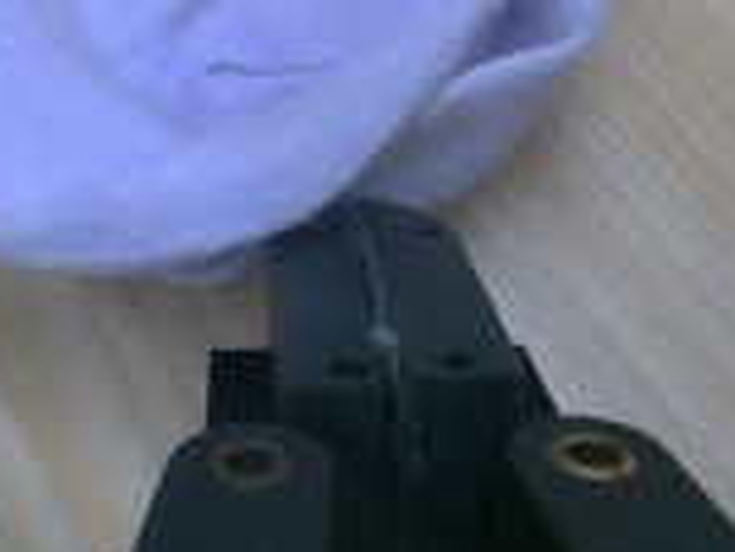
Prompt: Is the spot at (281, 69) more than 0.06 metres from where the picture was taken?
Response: Yes.

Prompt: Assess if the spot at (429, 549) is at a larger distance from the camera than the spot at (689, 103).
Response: No.

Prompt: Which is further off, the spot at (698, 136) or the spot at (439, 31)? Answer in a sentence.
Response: My answer is the spot at (698, 136).

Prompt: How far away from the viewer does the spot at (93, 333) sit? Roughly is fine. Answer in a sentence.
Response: I'd say 0.11 metres.

